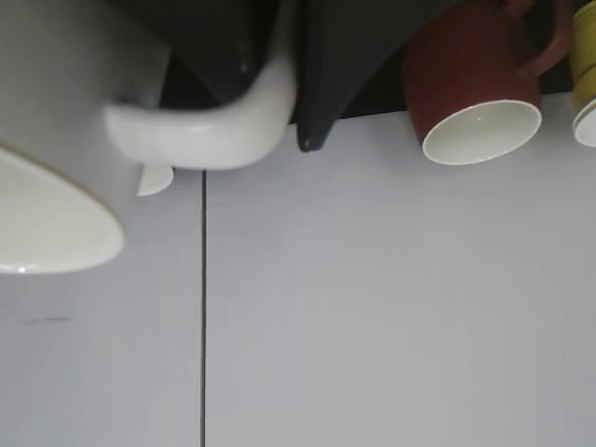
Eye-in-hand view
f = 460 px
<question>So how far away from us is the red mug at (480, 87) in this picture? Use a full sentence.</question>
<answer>The camera sees the red mug at (480, 87) at a depth of 28.7 cm.</answer>
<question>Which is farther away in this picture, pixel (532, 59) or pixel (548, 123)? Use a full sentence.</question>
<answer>Between pixel (548, 123) and pixel (532, 59), the one that lies farther from the camera is pixel (548, 123).</answer>
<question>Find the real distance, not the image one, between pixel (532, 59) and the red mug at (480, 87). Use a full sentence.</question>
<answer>The real-world distance between pixel (532, 59) and the red mug at (480, 87) is approximately 3.3 cm.</answer>
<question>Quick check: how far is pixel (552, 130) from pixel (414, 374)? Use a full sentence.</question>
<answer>Between pixel (552, 130) and pixel (414, 374), the distance is 25.7 cm.</answer>
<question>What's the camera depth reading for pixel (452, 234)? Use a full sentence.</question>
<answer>Looking through the camera, pixel (452, 234) is about 40.7 cm away.</answer>
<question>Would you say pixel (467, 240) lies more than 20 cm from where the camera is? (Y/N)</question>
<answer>Y</answer>
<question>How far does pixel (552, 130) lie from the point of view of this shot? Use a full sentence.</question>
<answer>The picture puts pixel (552, 130) at a depth of 42.3 cm.</answer>
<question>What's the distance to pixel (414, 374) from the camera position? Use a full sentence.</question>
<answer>Pixel (414, 374) has a depth from the camera of 36.5 cm.</answer>
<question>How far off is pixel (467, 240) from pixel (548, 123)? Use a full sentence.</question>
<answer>A straight line from pixel (548, 123) to pixel (467, 240) would be 13.8 cm long.</answer>
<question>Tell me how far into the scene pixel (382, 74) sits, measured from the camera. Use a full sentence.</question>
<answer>Pixel (382, 74) lies at roughly 38.7 cm from the camera.</answer>
